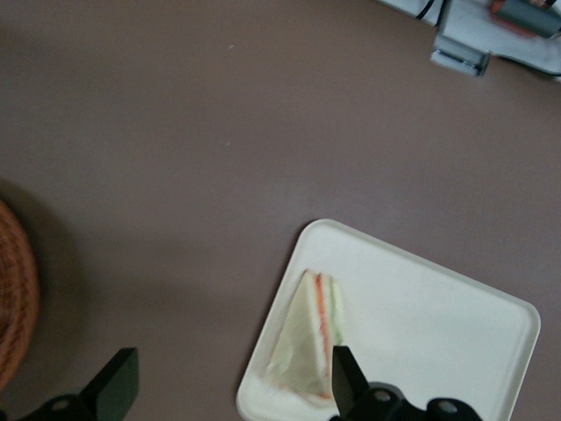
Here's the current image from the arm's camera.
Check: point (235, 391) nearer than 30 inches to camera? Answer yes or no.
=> Yes.
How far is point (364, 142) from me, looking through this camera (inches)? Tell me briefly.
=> Roughly 18.1 inches from the viewpoint.
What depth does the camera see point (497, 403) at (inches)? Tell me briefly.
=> Somewhere near 18.9 inches.
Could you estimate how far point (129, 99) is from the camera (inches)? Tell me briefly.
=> About 16.0 inches.
